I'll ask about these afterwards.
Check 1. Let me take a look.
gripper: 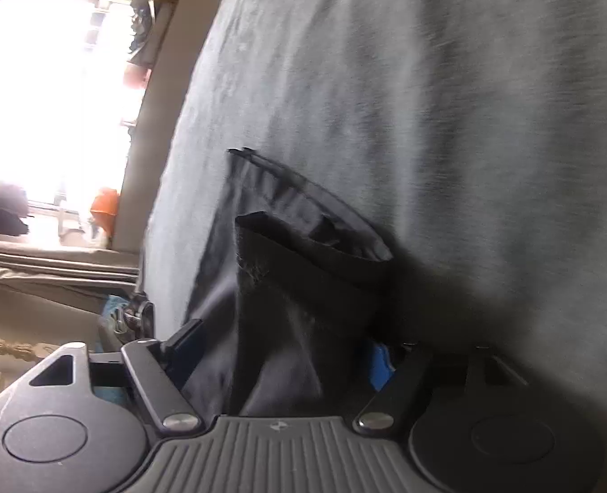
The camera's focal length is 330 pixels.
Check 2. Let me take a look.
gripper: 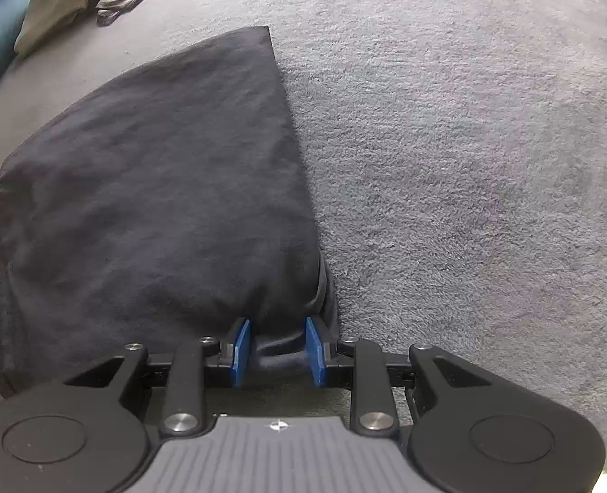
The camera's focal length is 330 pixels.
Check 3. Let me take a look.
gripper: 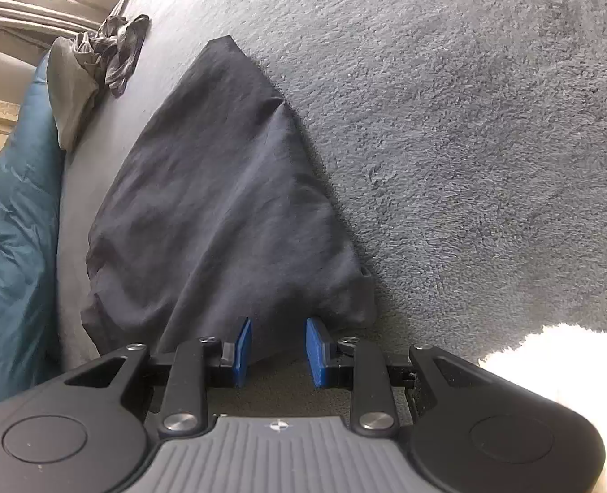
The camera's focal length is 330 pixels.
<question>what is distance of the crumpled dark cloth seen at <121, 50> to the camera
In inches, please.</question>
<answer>Approx. 17.4 inches.</answer>
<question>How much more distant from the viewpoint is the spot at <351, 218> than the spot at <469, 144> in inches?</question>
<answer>Approx. 1.5 inches.</answer>
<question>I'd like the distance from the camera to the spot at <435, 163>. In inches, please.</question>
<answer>Approx. 6.1 inches.</answer>
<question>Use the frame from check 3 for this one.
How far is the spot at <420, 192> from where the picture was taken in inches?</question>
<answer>Approx. 6.3 inches.</answer>
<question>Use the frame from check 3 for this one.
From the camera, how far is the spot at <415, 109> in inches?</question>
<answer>Approx. 6.3 inches.</answer>
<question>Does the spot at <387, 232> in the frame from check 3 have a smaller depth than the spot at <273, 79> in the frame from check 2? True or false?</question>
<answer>True.</answer>
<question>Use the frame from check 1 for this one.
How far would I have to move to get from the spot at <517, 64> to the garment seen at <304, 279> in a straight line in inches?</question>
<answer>Approx. 3.7 inches.</answer>
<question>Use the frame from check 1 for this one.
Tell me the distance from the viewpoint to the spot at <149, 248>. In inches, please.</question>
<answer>Approx. 30.9 inches.</answer>
